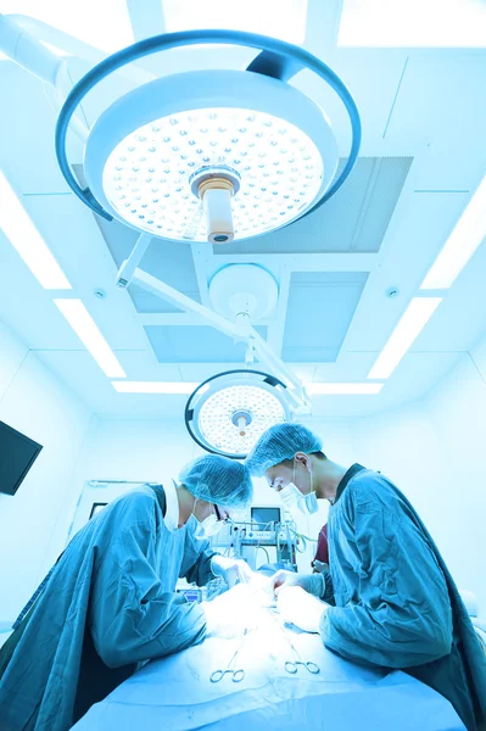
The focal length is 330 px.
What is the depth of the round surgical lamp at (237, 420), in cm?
105.1
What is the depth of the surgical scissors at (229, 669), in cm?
69.2
